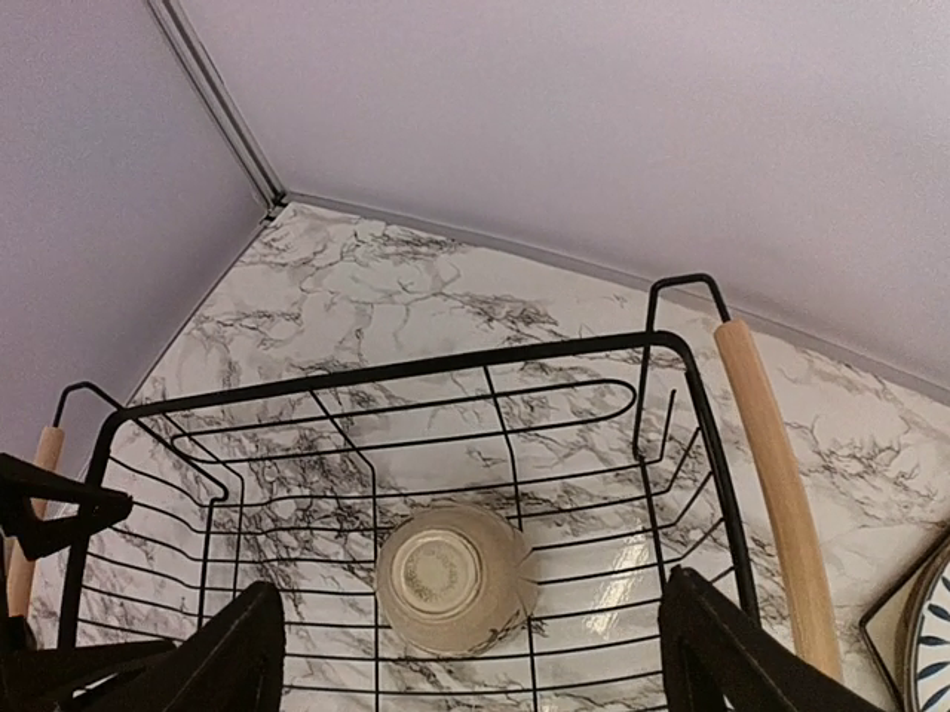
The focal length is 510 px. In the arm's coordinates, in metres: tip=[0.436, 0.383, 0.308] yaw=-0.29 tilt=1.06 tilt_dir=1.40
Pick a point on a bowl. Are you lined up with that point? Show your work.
Bowl: pixel (456, 586)
Where the gripper would land if it went straight down: (548, 642)
Error right in the picture ≈ -0.050 m
Error up in the picture ≈ 0.035 m
Picture right, in the arm's axes = (cos(yaw), sin(yaw)) = (cos(-0.29), sin(-0.29)) = (0.958, -0.286)
Picture up, in the arm's axes = (-sin(yaw), cos(yaw)) = (0.286, 0.958)
Move = error right * picture right + error up * picture up = -0.050 * (0.958, -0.286) + 0.035 * (0.286, 0.958) = (-0.038, 0.048) m
Target = tip + move = (0.436, 0.383) + (-0.038, 0.048) = (0.398, 0.431) m
Distance to move = sqrt((-0.038)^2 + 0.048^2) = 0.061 m
Lined up (within 0.02 m)? 0.061 >= 0.02, so no
